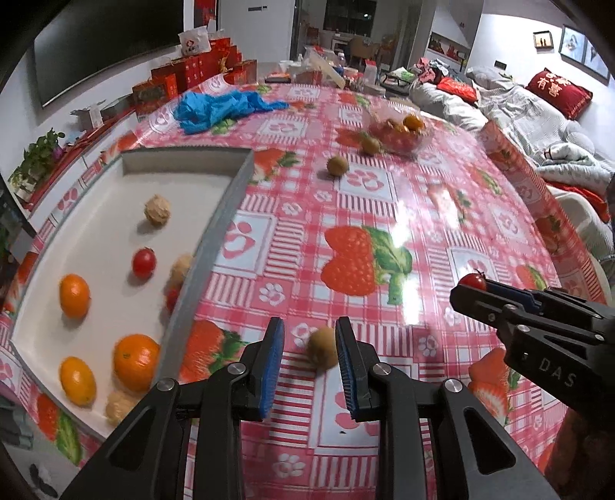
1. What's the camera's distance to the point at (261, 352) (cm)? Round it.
The z-distance from the camera to the point at (261, 352) is 9 cm.
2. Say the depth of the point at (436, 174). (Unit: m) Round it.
From the lens, the point at (436, 174) is about 0.32 m away.
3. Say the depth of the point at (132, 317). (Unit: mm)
In camera coordinates, the point at (132, 317) has a depth of 148 mm.
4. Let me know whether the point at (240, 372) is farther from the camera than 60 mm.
yes
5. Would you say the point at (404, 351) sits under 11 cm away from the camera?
no
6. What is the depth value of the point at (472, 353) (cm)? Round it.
From where the picture was taken, the point at (472, 353) is about 16 cm away.
